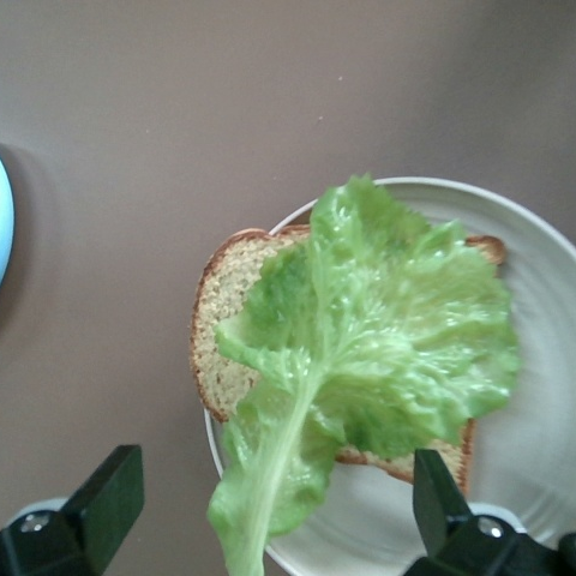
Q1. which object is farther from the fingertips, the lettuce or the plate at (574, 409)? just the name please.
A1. the plate

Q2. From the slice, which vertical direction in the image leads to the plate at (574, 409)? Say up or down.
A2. down

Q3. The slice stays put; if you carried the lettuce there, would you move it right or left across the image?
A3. left

